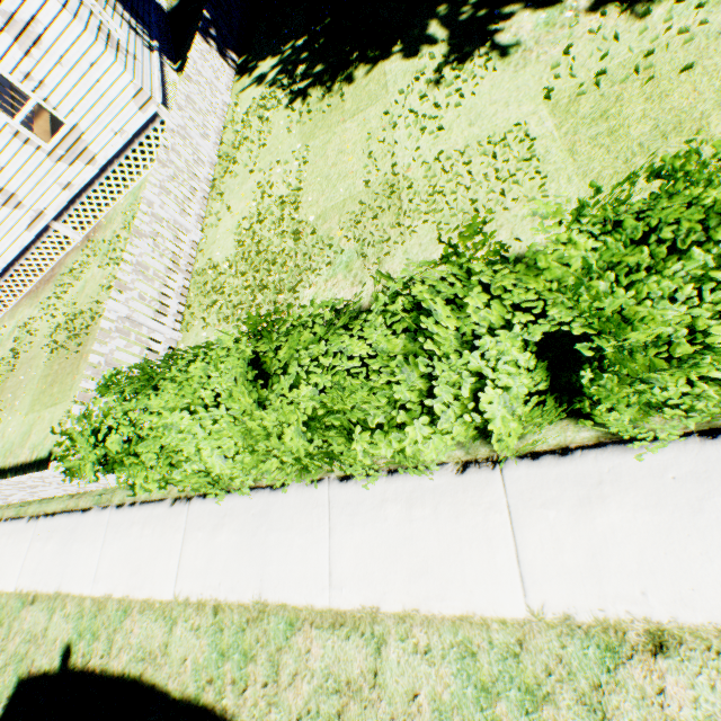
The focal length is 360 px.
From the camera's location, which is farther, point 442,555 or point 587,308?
point 442,555

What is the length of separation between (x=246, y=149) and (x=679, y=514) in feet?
31.7

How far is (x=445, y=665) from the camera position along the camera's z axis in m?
2.81

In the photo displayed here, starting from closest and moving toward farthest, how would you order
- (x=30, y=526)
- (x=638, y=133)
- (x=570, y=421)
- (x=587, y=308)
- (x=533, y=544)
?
(x=587, y=308) → (x=533, y=544) → (x=570, y=421) → (x=638, y=133) → (x=30, y=526)

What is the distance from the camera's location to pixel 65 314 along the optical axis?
9961 millimetres

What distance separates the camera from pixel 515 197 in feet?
13.9

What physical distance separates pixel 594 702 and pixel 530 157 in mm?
5113

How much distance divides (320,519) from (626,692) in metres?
2.63

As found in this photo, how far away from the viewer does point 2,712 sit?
5.03 meters

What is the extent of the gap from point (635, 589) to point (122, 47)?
598 inches

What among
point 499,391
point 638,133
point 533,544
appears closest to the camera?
point 499,391

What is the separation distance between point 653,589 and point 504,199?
13.0ft

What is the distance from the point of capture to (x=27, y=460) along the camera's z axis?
7785 millimetres

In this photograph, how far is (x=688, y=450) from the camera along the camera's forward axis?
2598 mm

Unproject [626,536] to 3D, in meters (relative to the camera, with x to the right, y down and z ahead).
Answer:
(1.91, 1.26, 2.58)

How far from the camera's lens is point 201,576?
4270 millimetres

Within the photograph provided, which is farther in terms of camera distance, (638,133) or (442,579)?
(638,133)

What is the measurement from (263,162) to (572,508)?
8.16m

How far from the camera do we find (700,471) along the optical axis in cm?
253

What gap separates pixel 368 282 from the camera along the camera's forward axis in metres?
4.88

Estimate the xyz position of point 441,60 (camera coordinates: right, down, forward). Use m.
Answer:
(1.34, -4.99, 5.99)

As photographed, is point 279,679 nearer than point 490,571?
No

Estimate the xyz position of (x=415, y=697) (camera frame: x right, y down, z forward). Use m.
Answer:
(0.43, 2.64, 2.82)
